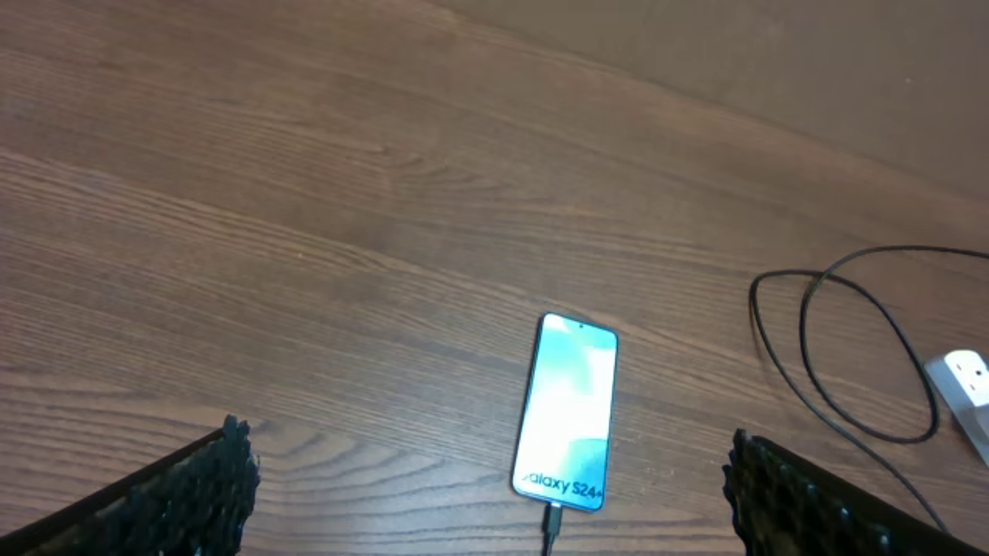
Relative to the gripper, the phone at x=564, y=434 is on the right.
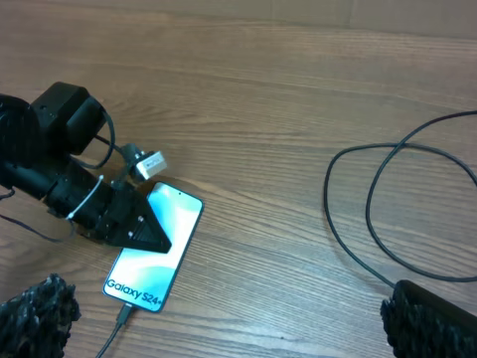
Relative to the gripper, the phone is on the left.
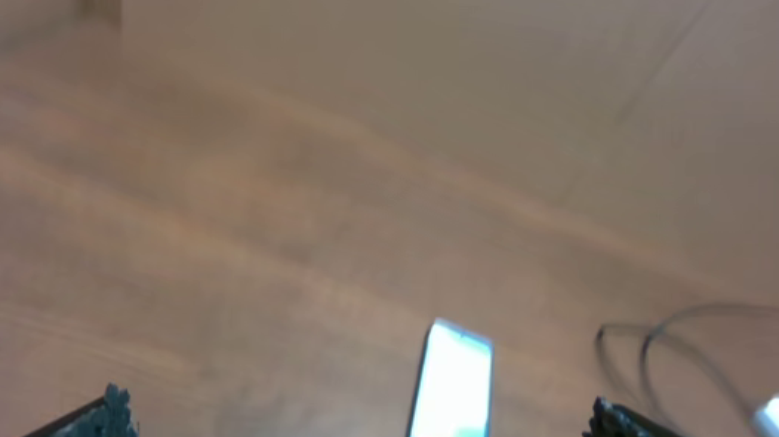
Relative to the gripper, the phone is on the right.
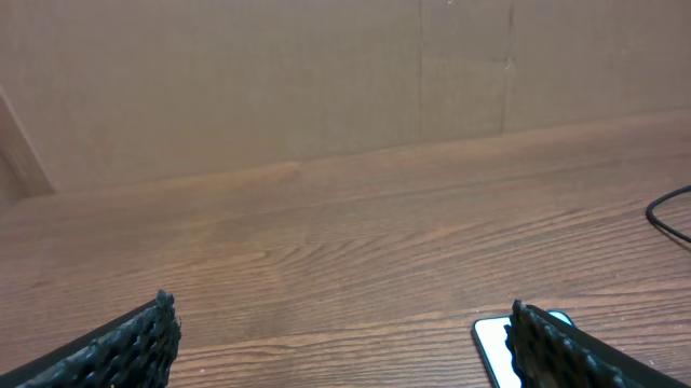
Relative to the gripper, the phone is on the right.
